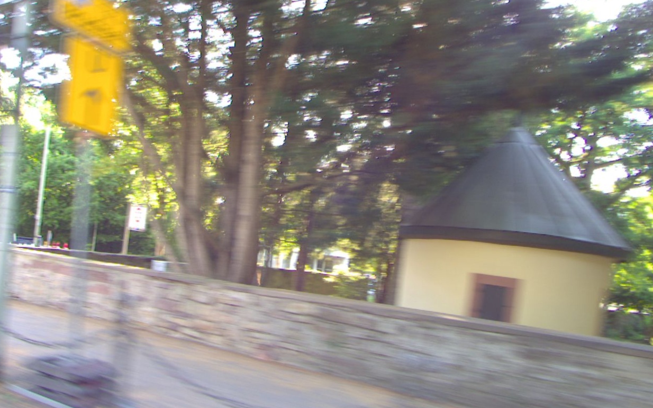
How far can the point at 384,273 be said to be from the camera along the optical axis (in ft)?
82.7

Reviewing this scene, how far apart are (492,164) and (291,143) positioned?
13.9 ft

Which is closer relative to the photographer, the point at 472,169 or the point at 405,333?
the point at 405,333

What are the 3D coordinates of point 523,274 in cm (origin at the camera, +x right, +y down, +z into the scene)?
(339, 121, 941)

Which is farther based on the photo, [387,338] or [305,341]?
[305,341]

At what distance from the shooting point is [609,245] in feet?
30.9

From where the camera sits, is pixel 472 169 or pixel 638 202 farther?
pixel 638 202

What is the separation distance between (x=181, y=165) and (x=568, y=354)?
638 centimetres

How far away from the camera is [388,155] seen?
28.4 feet

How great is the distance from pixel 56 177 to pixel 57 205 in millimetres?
1673

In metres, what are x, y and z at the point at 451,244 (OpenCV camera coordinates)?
(2.30, 0.75, 10.01)

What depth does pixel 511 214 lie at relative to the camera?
956 centimetres

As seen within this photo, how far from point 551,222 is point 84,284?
8065 mm

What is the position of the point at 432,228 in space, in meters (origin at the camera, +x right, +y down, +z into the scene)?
(1.95, 0.46, 10.03)

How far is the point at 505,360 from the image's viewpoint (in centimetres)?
528

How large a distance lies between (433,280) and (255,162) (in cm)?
425

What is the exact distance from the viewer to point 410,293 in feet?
35.0

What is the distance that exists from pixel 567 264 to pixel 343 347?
520cm

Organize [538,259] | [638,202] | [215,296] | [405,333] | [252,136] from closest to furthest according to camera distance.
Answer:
[405,333] → [215,296] → [252,136] → [538,259] → [638,202]

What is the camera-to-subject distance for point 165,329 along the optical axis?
7446 millimetres

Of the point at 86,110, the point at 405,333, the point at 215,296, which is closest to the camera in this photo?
the point at 86,110

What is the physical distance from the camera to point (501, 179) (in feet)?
33.9

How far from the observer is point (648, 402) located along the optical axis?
4.71 meters
